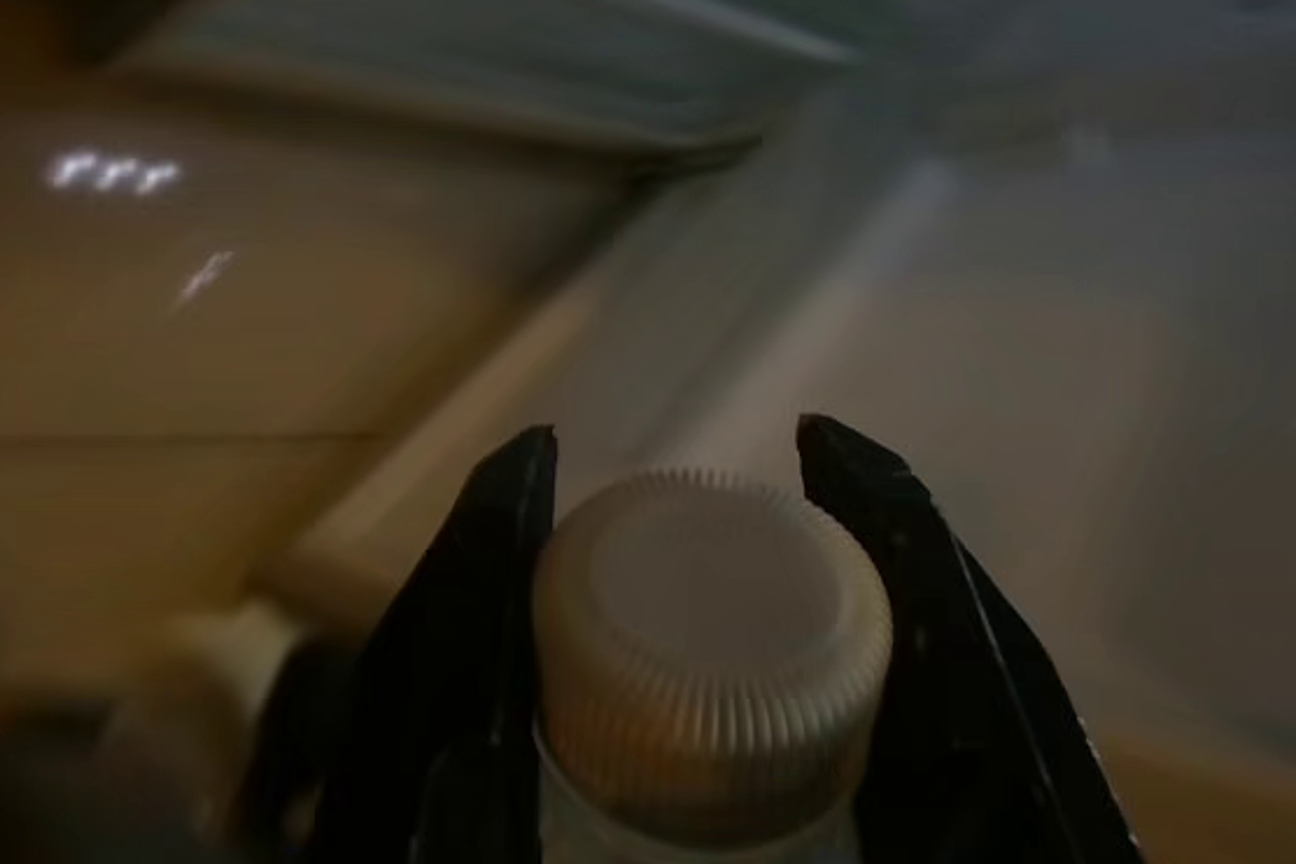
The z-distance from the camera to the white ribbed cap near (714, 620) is 6.8 cm.
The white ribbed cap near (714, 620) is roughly 2.5 cm across.
